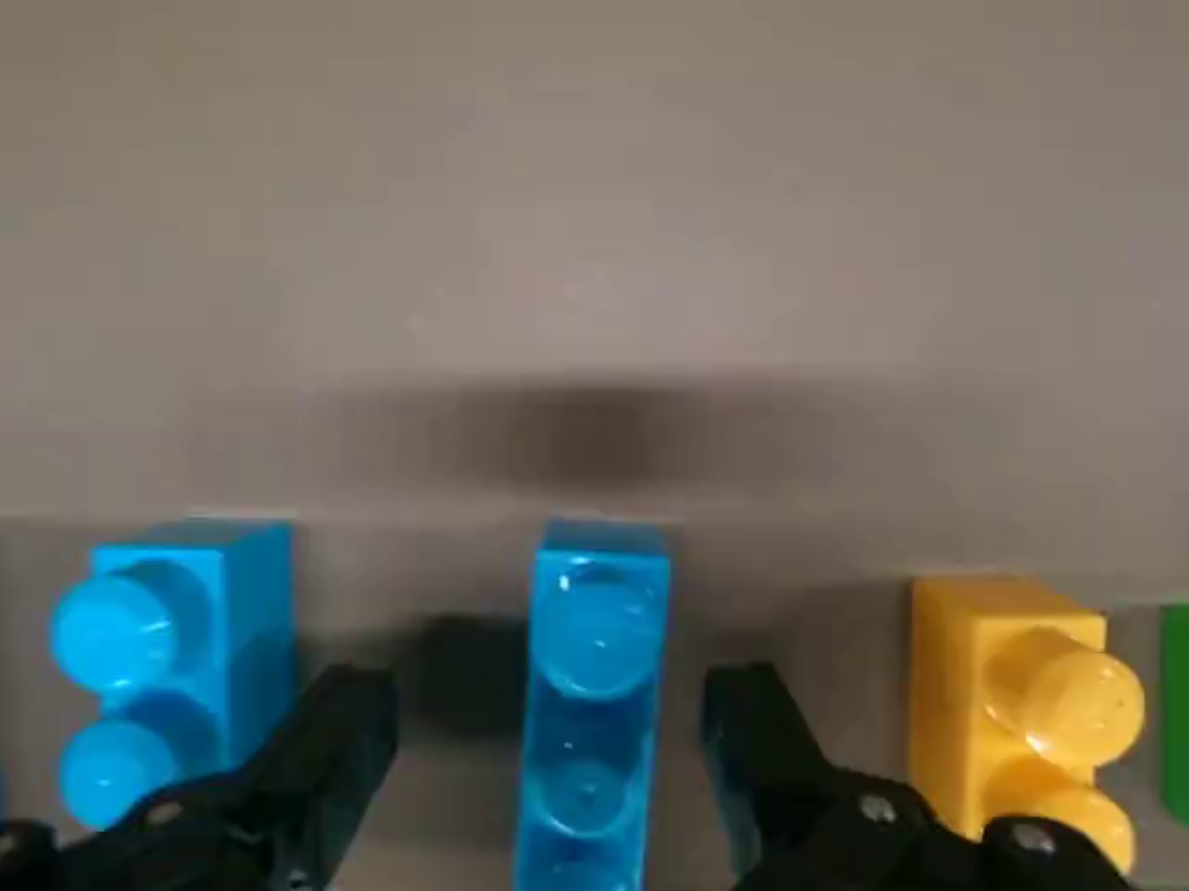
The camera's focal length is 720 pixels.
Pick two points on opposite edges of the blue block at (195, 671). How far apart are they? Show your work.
Real size ≈ 5.6 cm
Endpoints: (70, 678), (291, 667)
Size in the image = √((291 − 70)² + (678 − 667)²) = 221 px
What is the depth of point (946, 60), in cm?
19.0
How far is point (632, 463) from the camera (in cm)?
20.2
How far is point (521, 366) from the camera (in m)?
0.20
